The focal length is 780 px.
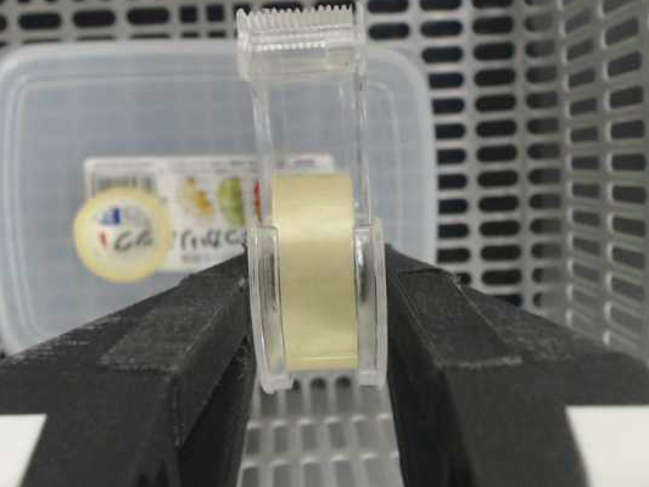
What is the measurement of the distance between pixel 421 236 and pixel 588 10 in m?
0.148

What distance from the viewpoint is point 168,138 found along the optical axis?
352mm

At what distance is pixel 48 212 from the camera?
1.167 ft

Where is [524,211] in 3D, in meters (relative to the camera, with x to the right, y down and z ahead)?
(0.114, -0.018, 0.441)

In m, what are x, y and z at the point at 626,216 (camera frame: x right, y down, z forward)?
(0.143, -0.013, 0.365)

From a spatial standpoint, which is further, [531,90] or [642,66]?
[531,90]

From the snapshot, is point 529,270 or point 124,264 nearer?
point 124,264

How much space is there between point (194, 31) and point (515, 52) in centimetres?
17.9

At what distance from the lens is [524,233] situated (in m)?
0.442

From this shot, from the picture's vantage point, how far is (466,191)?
0.438 meters

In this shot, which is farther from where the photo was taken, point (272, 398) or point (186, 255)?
point (272, 398)

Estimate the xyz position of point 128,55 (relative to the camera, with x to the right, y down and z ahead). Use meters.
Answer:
(-0.088, -0.084, 0.346)

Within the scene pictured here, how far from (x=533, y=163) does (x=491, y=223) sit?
0.137 feet

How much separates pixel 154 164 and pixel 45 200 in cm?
5.2

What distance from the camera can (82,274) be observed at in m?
0.360

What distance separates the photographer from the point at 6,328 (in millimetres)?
359

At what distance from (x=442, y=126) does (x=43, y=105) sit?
21.4 cm

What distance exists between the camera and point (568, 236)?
42.6cm

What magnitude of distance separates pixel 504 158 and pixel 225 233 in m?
0.178

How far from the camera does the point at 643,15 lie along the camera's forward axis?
0.337 m

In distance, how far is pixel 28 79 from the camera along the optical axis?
34.5 cm
